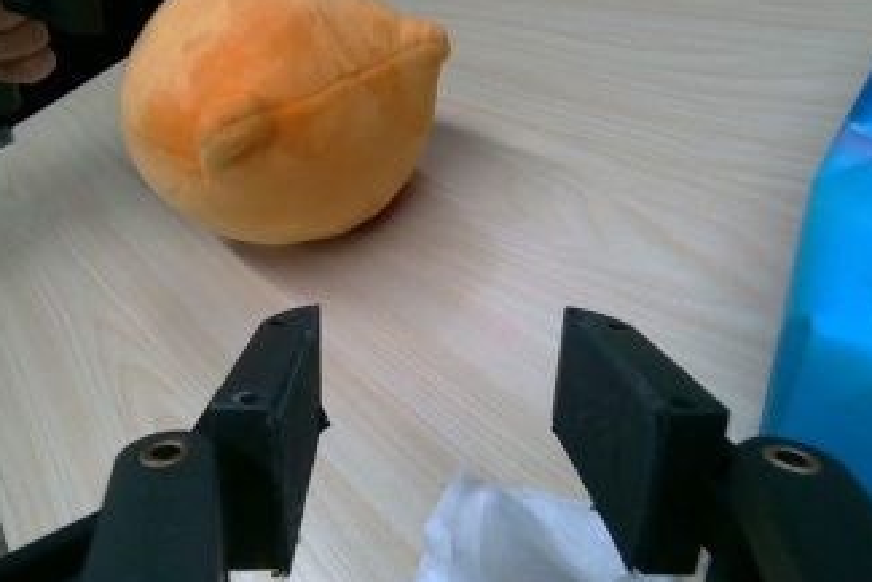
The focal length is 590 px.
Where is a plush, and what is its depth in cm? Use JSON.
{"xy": [277, 95], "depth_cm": 20.0}
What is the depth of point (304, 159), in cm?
21.3
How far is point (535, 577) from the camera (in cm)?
14.6
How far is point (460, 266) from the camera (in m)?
0.24
